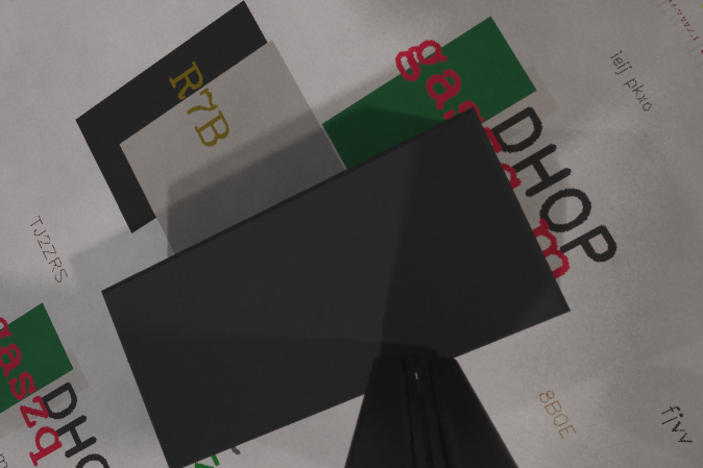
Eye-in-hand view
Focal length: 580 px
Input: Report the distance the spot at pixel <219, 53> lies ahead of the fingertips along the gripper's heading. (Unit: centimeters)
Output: Estimated 7cm.
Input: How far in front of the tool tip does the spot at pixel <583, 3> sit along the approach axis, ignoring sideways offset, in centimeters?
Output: About 5cm along the axis.
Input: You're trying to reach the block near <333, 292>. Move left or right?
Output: Left for the block near <333, 292>.
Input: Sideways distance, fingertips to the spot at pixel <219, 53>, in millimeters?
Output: Roughly 57mm left.
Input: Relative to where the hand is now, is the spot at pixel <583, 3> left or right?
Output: It's right for the spot at pixel <583, 3>.
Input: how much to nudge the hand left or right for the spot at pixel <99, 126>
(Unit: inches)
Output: I'd say 4in left.
